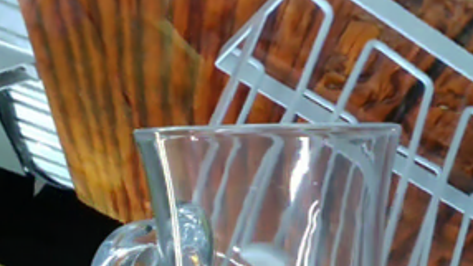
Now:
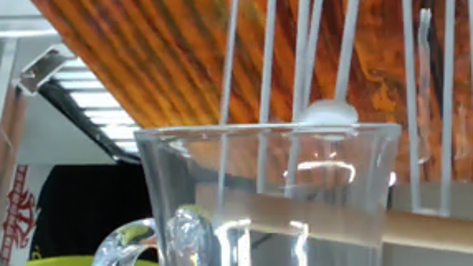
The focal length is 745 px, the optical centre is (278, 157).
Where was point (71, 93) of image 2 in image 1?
[16, 104]
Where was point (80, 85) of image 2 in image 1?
[28, 100]
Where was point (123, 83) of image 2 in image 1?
[69, 115]
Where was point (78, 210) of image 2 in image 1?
out of view
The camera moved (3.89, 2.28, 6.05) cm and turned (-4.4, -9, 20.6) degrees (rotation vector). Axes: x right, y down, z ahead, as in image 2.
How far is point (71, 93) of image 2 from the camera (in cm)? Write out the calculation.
Same point in image 1: (16, 104)
Lens distortion: small
Without the rotation = (16, 104) rotated by (4.4, 9, -20.6) degrees = (127, 123)
Parallax in x = 127 − 71 = 56 px
Pixels from centre = 127 − 278 = -151 px
Depth = (focal length × move right − pixels from centre × move ahead) / parallax = (745 × 3.89 − (-151) × 6.05) / 56 = (2898.05 − (-913.55)) / 56 = 3811.6 / 56 = 68.1 cm
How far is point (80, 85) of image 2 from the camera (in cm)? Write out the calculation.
Same point in image 1: (28, 100)
Lens distortion: small
Without the rotation = (28, 100) rotated by (4.4, 9, -20.6) degrees = (136, 115)
Parallax in x = 136 − 80 = 56 px
Pixels from centre = 136 − 278 = -142 px
Depth = (focal length × move right − pixels from centre × move ahead) / parallax = (745 × 3.89 − (-142) × 6.05) / 56 = (2898.05 − (-859.1)) / 56 = 3757.15 / 56 = 67.1 cm
